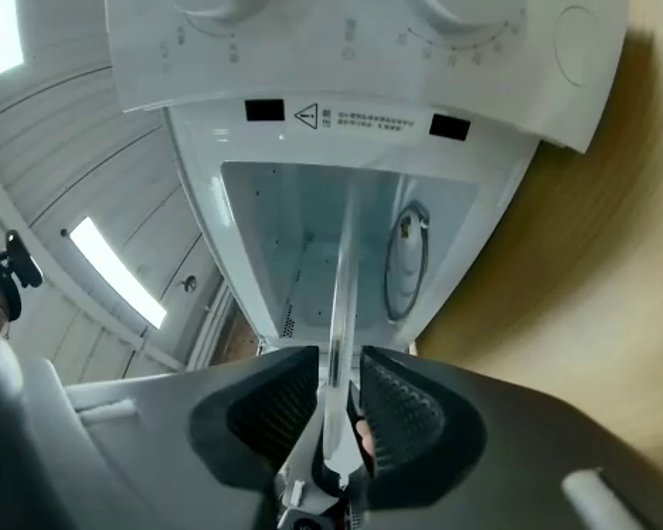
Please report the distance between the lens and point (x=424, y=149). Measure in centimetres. Around 10 centimetres.
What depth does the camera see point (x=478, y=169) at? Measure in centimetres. Roughly 10 centimetres.
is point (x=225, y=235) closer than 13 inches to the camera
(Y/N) Y
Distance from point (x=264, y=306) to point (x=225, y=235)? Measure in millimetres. Roughly 108 millimetres.
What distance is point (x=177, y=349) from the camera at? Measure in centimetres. 266 centimetres.
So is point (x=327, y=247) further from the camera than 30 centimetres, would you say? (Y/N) Y
